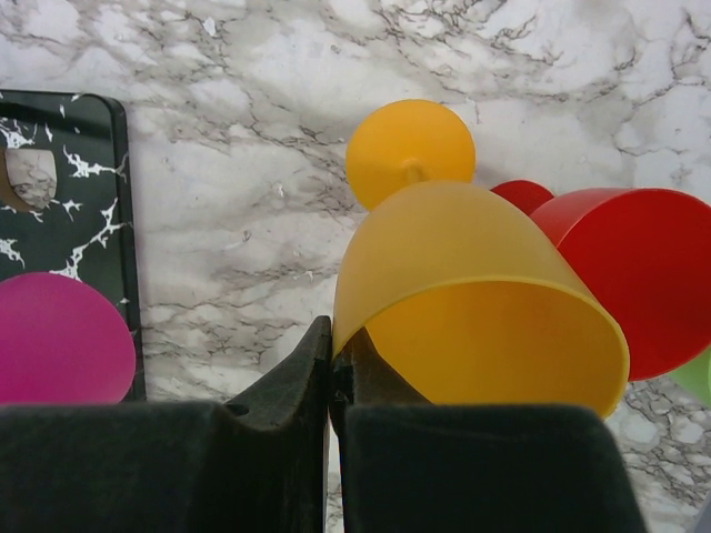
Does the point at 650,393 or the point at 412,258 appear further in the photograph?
the point at 650,393

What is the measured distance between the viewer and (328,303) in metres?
0.357

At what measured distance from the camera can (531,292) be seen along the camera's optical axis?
157 mm

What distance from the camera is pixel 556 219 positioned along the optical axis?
192 millimetres

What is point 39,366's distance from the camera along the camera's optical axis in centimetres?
17.7

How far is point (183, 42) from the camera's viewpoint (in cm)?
31.1

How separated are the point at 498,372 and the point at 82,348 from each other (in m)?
0.181

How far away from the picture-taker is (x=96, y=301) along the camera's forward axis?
217mm

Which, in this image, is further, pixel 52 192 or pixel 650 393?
pixel 650 393

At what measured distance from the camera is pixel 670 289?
0.197 metres

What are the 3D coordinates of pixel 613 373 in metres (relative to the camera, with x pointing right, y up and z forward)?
(0.072, -0.029, 0.121)

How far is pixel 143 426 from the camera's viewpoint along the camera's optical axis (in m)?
0.033

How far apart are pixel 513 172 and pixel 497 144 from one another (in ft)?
0.081

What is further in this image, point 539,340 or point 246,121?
point 246,121

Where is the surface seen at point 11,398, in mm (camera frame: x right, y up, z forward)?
(-132, -49, 164)

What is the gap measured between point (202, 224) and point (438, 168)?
193 mm

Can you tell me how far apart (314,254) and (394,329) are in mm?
186
